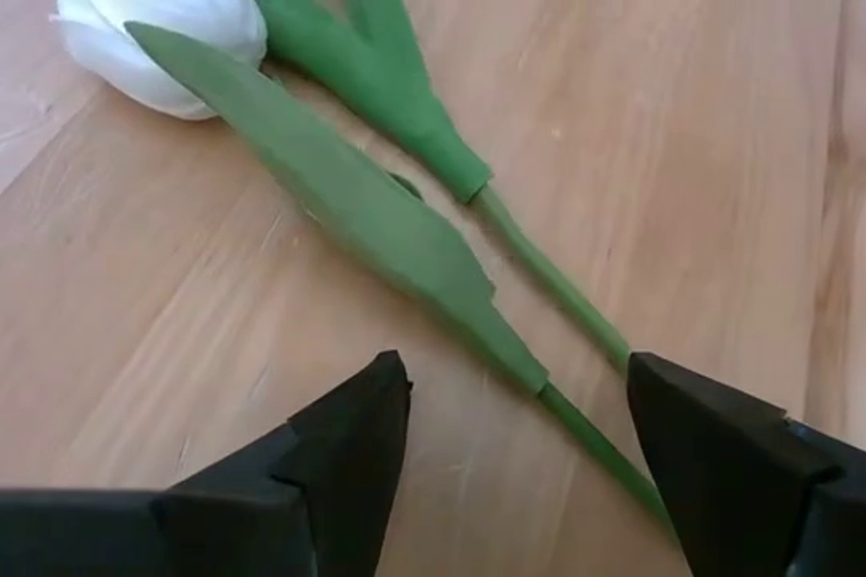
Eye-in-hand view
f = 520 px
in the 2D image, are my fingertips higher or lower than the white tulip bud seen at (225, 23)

lower

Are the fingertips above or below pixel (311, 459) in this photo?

above

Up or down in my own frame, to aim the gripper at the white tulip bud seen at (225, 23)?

up

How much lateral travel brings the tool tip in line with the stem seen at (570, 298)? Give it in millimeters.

12 millimeters to the right

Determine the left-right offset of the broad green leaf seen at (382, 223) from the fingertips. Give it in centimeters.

2.6 centimeters to the left

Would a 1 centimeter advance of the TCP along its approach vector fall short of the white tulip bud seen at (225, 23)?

yes

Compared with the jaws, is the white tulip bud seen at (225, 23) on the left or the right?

left

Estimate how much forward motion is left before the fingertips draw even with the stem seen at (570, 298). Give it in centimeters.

approximately 0.8 centimeters

